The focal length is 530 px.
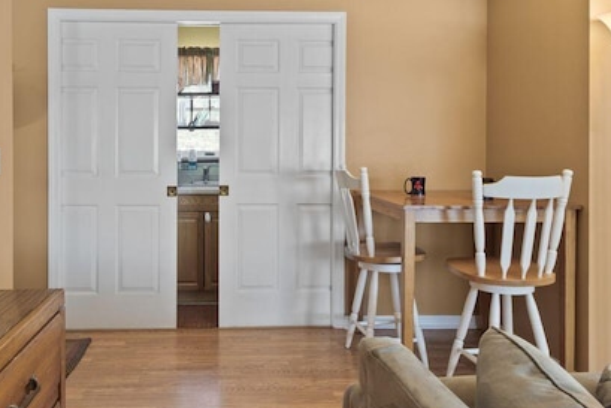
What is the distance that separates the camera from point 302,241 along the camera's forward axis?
3.69 m

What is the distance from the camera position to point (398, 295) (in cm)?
327

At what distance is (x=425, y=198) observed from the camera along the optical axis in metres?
3.15

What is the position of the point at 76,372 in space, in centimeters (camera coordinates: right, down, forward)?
(-124, 91, 278)

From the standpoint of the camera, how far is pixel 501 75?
3600mm

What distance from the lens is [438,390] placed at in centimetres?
90

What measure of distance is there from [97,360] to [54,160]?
131 centimetres

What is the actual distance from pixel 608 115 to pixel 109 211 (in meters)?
2.93

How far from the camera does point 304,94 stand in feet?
11.8

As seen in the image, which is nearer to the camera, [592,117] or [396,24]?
[592,117]

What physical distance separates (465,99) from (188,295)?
270 centimetres

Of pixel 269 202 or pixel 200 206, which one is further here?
pixel 200 206

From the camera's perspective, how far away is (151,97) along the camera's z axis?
3.41m

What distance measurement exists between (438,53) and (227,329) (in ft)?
7.82

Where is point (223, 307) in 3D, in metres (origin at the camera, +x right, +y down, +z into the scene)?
(-0.57, 0.70, 3.62)

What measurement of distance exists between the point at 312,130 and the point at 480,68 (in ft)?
4.09

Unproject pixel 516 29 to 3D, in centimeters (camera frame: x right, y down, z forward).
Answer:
(130, -109, 340)

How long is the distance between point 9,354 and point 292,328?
274cm

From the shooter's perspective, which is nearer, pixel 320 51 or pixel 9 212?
pixel 9 212

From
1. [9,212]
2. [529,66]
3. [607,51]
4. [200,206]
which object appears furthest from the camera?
[200,206]

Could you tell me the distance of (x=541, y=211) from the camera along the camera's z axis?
9.20 ft

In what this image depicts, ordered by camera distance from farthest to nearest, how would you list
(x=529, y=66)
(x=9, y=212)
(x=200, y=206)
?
(x=200, y=206)
(x=529, y=66)
(x=9, y=212)

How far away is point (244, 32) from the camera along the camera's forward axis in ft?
11.4
